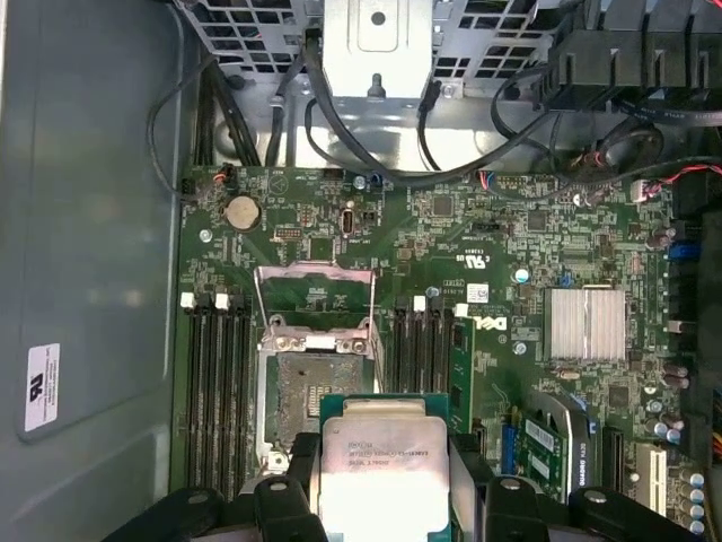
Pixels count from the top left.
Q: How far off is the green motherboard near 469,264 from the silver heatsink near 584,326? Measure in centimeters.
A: 7.6 centimeters.
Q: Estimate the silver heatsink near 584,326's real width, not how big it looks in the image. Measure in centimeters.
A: 4.5 centimeters.
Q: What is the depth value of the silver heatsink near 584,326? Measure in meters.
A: 0.262 meters.
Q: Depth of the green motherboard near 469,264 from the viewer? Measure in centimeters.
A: 27.4 centimeters.
